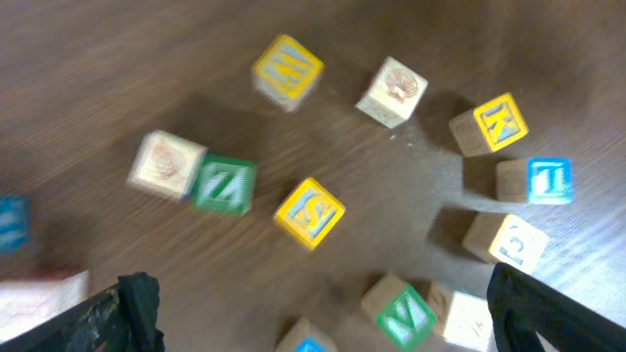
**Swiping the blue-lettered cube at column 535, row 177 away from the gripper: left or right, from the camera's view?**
right

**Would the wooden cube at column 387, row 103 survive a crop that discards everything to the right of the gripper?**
no

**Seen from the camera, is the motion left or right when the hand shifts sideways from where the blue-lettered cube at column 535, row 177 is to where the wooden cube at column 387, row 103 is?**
left

